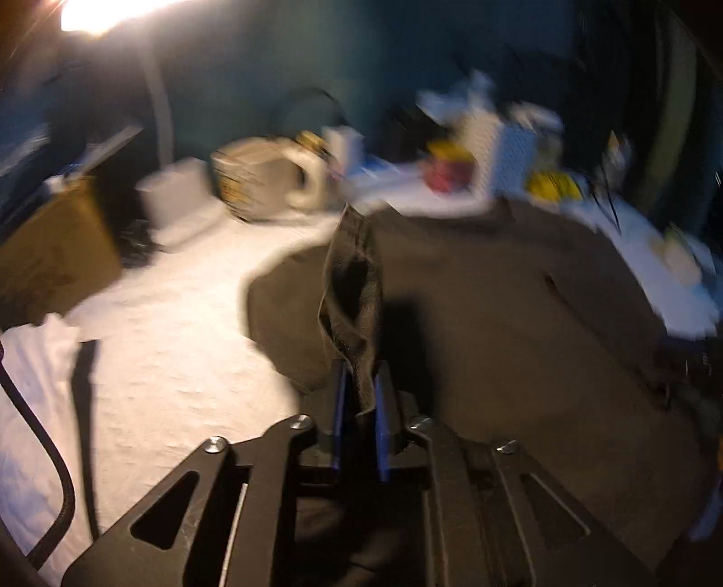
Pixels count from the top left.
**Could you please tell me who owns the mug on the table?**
The photo can't show that.

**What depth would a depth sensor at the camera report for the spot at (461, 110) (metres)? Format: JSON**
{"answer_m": 0.281}

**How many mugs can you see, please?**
One.

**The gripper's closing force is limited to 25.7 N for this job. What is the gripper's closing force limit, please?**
25.7 N.

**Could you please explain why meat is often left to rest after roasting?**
Resting helps the meat keep more of its juices when it is sliced.

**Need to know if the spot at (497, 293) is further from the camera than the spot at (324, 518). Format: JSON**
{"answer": true}

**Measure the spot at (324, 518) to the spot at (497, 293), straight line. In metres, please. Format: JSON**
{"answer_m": 0.197}

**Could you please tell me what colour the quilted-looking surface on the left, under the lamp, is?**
White or cream.

